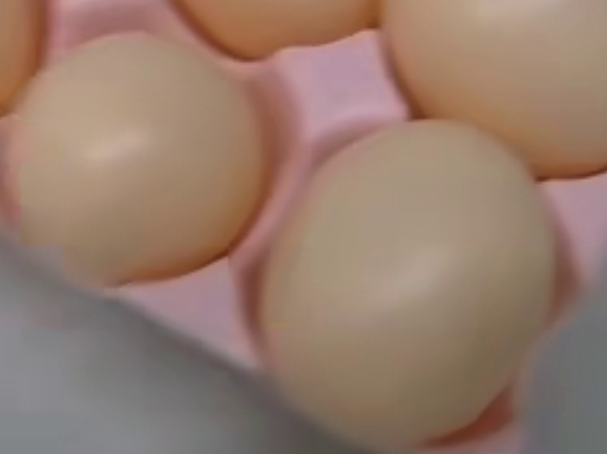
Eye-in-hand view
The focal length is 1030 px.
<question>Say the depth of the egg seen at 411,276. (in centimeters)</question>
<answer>Somewhere near 12.7 centimeters.</answer>
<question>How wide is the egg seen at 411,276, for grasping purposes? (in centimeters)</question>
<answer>Around 3.6 centimeters across.</answer>
